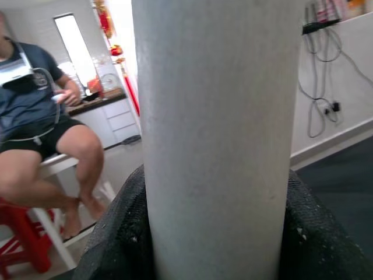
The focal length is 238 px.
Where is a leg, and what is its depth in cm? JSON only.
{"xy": [216, 134], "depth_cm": 5.2}
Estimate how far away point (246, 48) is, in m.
0.054
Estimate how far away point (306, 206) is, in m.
0.062
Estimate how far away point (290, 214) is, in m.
0.062
